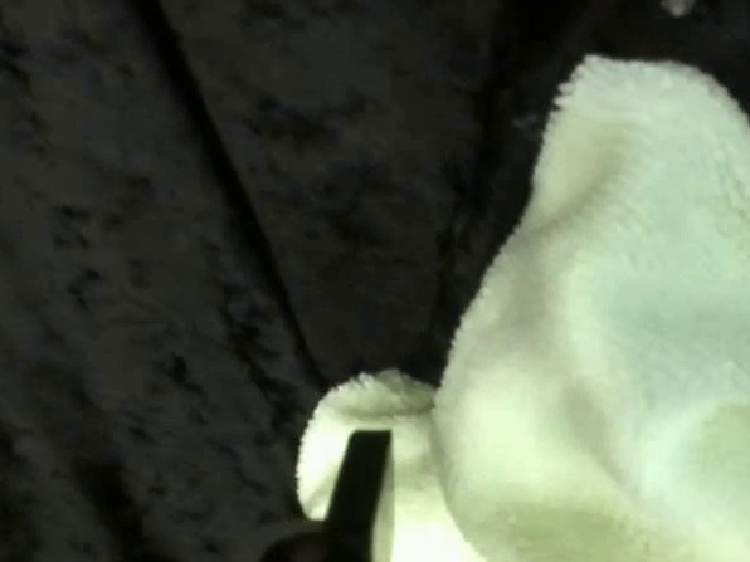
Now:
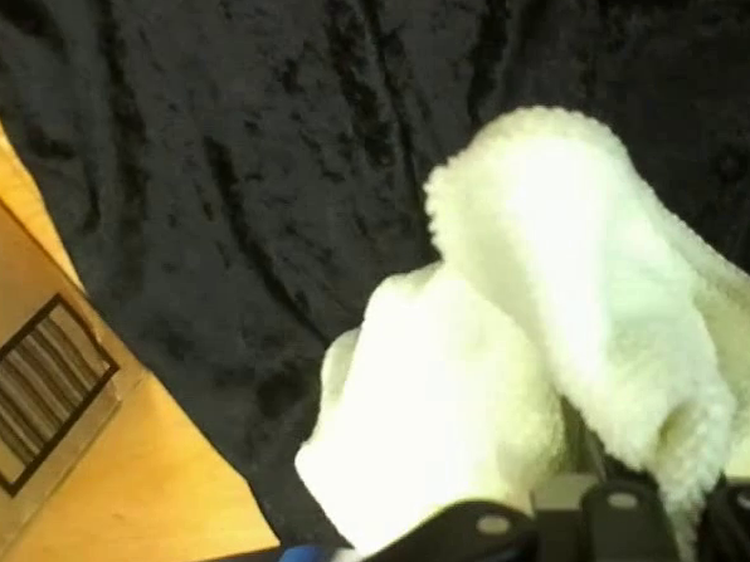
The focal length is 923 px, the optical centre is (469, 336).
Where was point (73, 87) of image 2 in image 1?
out of view
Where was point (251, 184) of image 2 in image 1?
[151, 500]
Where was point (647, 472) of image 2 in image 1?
moved
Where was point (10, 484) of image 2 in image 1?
out of view
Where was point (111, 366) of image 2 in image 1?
out of view
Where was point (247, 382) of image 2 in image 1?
out of view
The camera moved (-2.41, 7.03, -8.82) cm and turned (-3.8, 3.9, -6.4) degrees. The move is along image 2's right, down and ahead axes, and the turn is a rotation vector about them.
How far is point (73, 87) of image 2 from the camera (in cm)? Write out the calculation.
In image 1: out of view, so can't triangulate
Depth ≈ 31.2 cm
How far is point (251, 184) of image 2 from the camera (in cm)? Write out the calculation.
In image 1: (151, 500)
Lens distortion: small
With the camera's turn undone = (151, 500) rotated by (3.8, -3.9, 6.4) degrees = (69, 401)
Shift in y = 401 − 184 = 217 px
Pixels from centre = 401 − 336 = 65 px
Depth = (focal length × move down − pixels from centre × move ahead) / shift = (923 × 7.03 − 65 × (-8.82)) / 217 = (6488.69 − (-573.3)) / 217 = 7061.99 / 217 = 32.5 cm
